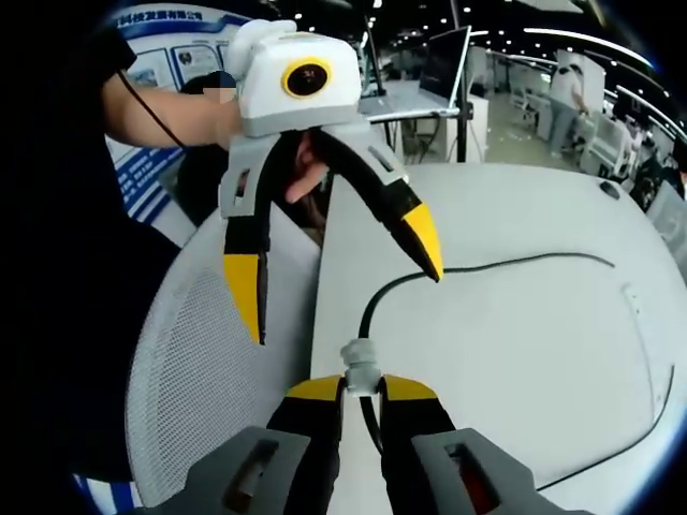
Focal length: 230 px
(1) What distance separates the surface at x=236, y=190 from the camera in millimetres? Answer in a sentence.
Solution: It's 112 mm away.
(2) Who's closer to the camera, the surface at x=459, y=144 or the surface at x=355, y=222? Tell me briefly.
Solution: The surface at x=355, y=222, I think.
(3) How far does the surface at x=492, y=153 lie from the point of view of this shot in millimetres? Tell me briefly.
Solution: Maybe 2063 mm.
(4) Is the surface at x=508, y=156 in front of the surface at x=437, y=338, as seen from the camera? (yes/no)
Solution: No
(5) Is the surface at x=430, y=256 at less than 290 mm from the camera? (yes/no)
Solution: Yes
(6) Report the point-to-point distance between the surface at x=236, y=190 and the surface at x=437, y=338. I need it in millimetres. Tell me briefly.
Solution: About 252 mm.
